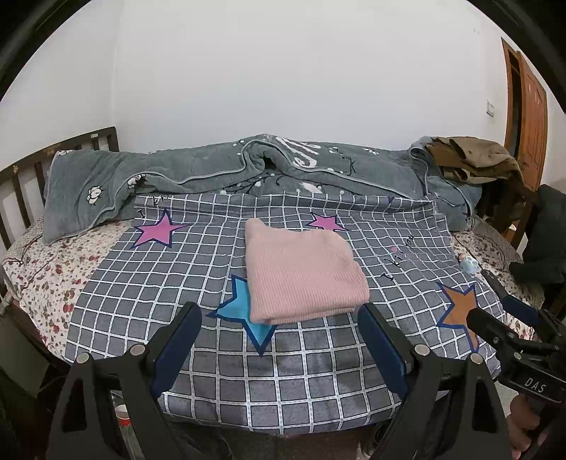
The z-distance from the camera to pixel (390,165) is 71.9 centimeters.
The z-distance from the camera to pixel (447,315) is 31.7 centimeters.
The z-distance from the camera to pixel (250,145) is 63.9 centimeters.
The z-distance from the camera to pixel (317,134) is 90.7 centimeters.
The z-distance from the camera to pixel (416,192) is 66.3 centimeters.
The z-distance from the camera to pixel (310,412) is 23.3 centimeters.
